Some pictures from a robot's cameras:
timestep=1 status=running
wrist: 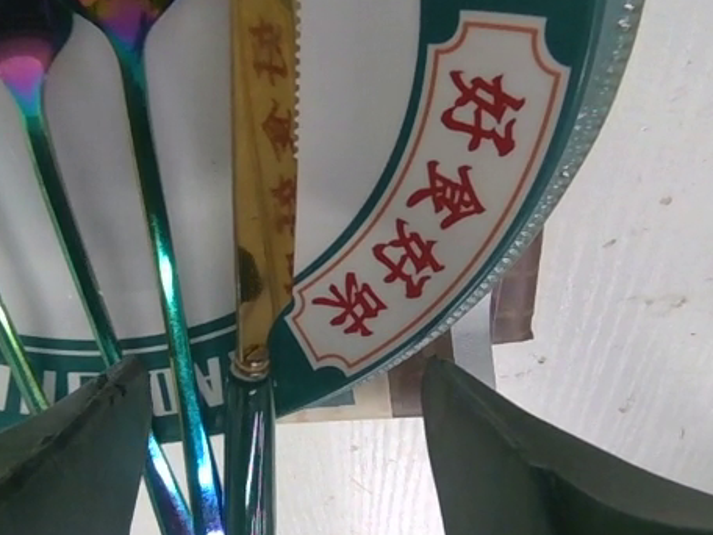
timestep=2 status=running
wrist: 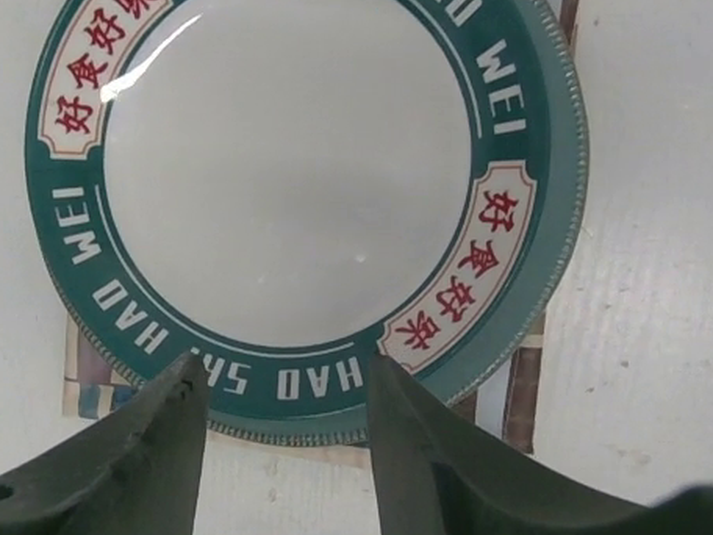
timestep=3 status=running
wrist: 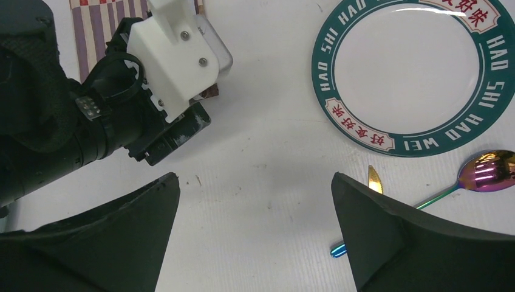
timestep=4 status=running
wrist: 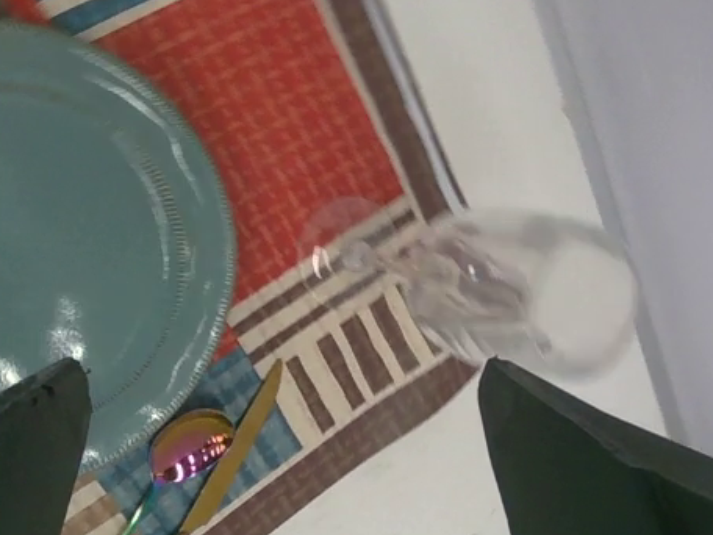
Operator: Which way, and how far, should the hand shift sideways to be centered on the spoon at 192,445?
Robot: 51 millimetres left
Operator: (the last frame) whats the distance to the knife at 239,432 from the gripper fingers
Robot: 253 millimetres
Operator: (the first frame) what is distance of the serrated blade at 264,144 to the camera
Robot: 124 millimetres
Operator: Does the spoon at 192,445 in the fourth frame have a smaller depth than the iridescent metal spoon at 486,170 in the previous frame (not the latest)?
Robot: Nope
